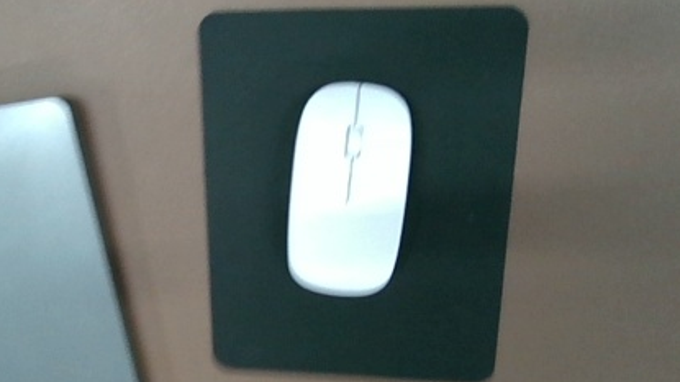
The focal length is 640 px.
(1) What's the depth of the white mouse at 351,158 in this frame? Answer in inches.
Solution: 12.4in
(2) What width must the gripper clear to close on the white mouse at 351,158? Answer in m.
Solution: 0.057m
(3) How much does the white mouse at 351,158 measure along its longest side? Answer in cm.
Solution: 11.4cm
